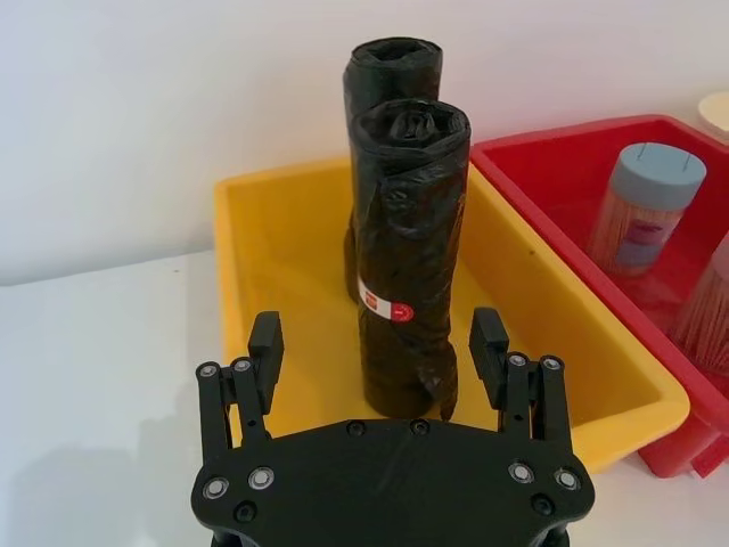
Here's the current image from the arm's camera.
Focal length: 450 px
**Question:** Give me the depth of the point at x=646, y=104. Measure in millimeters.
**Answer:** Around 393 mm.

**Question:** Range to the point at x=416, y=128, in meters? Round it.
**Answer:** Depth: 0.16 m.

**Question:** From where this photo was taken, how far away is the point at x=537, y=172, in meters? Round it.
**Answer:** The depth is 0.36 m.

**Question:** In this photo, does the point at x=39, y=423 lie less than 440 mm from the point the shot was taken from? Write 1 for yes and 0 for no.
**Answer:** 1

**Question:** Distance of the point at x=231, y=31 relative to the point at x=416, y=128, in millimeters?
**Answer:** About 170 mm.

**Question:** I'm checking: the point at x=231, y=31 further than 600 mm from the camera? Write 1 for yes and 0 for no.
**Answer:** 0

